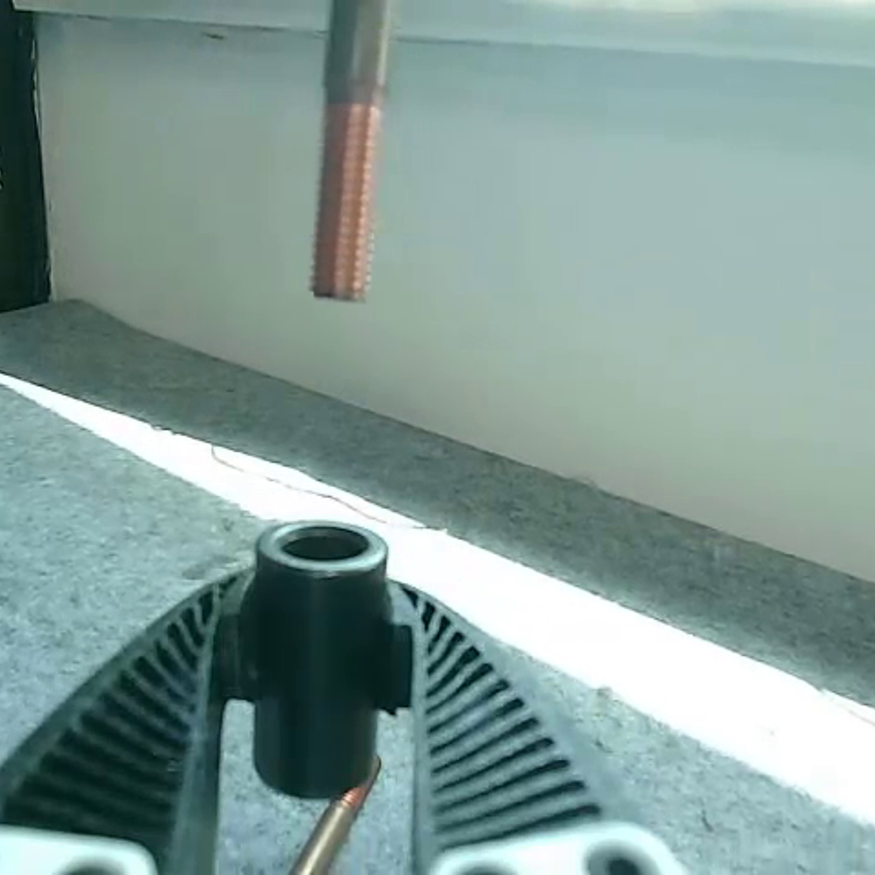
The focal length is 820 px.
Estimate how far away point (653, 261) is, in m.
0.45
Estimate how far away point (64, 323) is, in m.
0.72
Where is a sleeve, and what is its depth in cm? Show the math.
Position in the image: (310, 658)
Endpoints: (317, 799), (328, 522)
Apparent size = √((328 − 317)² + (799 − 522)²) = 277 px
True size ≈ 4.0 cm
Depth = focal length × true size / apparent size = 820 × 4.0 / 277 = 11.8 cm
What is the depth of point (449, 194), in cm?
50.7
